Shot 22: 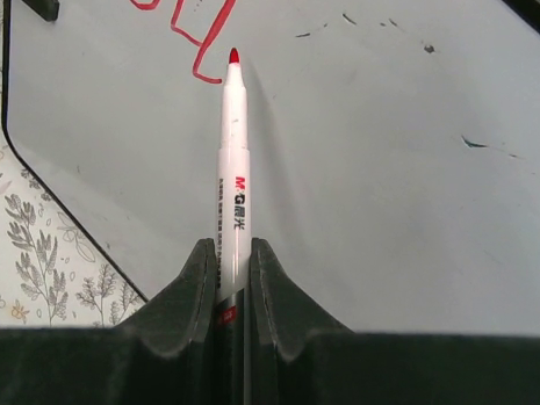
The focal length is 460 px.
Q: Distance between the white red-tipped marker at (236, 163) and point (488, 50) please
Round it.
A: 3 inches
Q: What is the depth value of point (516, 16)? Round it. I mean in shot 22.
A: 5 inches
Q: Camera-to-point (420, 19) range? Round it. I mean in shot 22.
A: 5 inches
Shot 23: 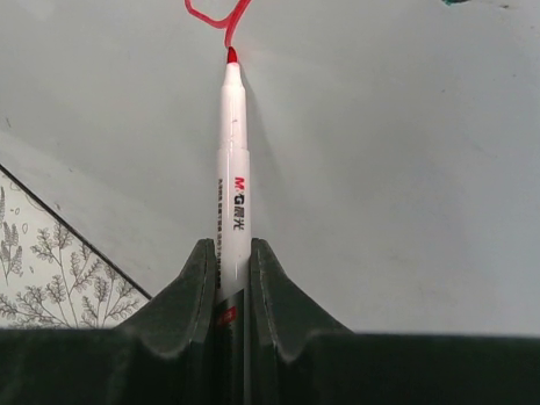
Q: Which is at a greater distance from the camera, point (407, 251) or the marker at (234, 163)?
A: Point (407, 251)
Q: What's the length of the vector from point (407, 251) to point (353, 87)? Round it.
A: 2 inches
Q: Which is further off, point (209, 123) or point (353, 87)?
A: Point (209, 123)
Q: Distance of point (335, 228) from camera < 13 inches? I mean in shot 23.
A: Yes
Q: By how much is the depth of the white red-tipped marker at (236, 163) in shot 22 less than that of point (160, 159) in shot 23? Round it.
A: 3 inches
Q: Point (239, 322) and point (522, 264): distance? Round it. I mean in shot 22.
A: 4 inches
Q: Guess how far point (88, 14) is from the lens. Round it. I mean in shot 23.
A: 6 inches
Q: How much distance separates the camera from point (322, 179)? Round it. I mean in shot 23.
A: 6 inches
